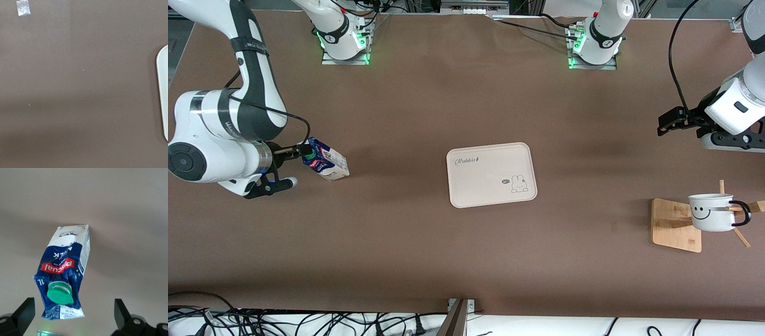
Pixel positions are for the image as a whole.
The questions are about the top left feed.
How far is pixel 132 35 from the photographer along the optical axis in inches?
21.80

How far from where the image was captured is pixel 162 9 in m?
0.56

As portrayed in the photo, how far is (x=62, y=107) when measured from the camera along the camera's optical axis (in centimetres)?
54.4

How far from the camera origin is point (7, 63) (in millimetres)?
511

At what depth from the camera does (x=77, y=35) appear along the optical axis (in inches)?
20.95

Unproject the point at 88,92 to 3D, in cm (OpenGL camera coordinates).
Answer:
(0.7, -1.8, -55.0)

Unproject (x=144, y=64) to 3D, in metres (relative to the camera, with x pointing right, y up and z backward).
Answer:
(0.122, 0.040, -0.566)

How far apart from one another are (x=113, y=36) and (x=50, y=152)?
0.895 ft

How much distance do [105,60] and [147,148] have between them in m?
0.21

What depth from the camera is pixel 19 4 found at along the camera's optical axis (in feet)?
1.65

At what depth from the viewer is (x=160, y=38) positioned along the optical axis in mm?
566

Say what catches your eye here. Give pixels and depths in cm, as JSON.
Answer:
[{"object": "small white scrap", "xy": [23, 7], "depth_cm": 50.4}]

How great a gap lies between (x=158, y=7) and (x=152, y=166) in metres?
0.34

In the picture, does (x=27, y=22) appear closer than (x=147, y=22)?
Yes

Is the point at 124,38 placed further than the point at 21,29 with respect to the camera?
Yes

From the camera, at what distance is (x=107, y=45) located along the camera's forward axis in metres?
0.55

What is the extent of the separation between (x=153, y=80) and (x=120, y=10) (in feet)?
0.52
